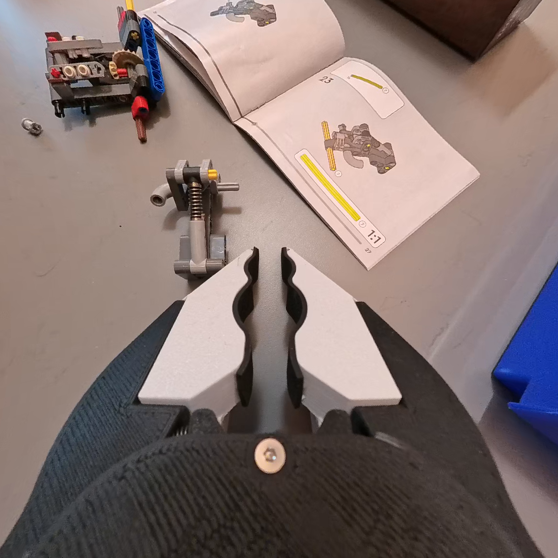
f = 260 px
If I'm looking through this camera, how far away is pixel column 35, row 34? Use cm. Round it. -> roughly 19 cm
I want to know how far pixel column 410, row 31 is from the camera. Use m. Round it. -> roughly 0.21 m
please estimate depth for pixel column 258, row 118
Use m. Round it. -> roughly 0.17 m
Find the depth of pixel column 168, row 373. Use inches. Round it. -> roughly 3 in
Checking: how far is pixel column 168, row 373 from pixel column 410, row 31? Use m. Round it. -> roughly 0.29 m
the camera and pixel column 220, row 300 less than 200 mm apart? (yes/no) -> yes
